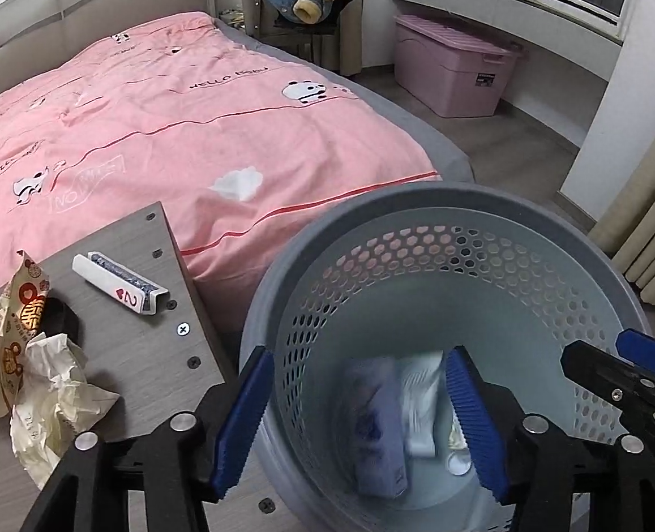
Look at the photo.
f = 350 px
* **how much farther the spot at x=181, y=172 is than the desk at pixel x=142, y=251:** 171 mm
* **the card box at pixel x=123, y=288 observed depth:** 197 mm
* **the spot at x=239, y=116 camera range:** 513 mm
